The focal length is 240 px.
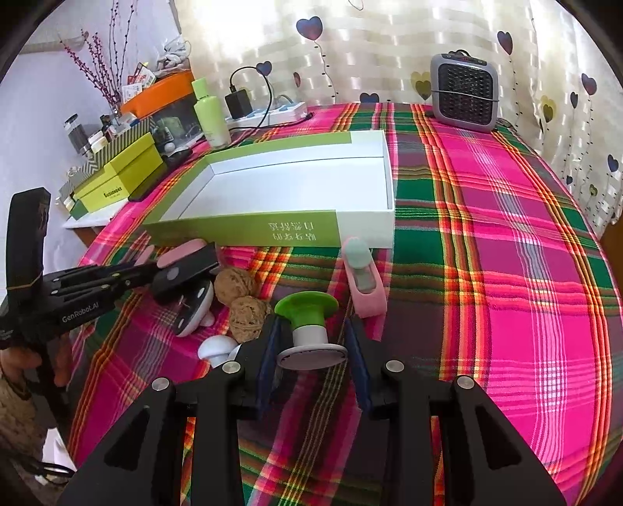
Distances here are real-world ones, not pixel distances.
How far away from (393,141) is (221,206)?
235 mm

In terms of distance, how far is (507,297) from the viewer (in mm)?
117

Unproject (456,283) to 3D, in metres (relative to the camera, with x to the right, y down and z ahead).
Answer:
(0.095, 0.014, 0.134)

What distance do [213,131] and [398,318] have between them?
0.442m

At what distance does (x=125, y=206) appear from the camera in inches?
14.50

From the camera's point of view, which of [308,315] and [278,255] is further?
[278,255]

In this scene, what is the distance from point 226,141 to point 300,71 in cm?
26.9

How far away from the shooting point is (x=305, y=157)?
271mm

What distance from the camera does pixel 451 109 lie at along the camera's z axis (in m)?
0.279

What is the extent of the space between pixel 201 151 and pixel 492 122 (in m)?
0.555

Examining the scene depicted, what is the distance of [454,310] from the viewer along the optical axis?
12.3cm

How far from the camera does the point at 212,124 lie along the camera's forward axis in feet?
1.216

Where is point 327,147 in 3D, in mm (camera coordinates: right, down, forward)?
(21, -132, 256)

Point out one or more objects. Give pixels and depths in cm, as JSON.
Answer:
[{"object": "pink silicone holder", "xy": [364, 286], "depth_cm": 12.9}, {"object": "green-capped stopper", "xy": [308, 325], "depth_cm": 10.8}]

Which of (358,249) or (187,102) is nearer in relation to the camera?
(358,249)

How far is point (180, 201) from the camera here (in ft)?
0.848

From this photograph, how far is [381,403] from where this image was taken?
6.4cm

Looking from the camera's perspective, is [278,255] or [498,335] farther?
[278,255]
